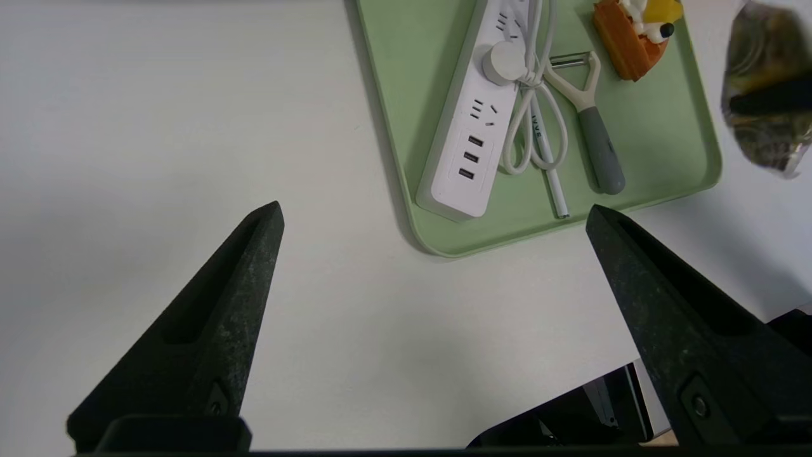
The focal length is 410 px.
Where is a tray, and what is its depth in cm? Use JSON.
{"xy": [652, 108], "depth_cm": 43.3}
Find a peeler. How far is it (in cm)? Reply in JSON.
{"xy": [610, 176], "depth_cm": 37.7}
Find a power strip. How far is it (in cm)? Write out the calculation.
Position in the image: (474, 118)
Edge pixels: (446, 97), (510, 116)
Span in the image = √((510 − 446)² + (116 − 97)²) = 67 px
Real span ≈ 5.4 cm
Depth = focal length × real span / span in the image = 410 × 5.4 / 67 = 33.0 cm
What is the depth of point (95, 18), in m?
0.27
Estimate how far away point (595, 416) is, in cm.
44.1
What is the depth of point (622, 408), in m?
0.50
